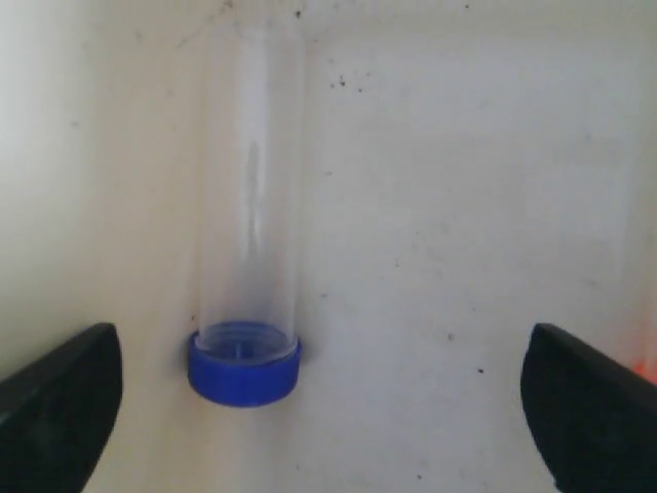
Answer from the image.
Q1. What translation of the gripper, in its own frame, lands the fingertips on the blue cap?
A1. Left 2.6 centimeters / down 1.9 centimeters / forward 1.5 centimeters.

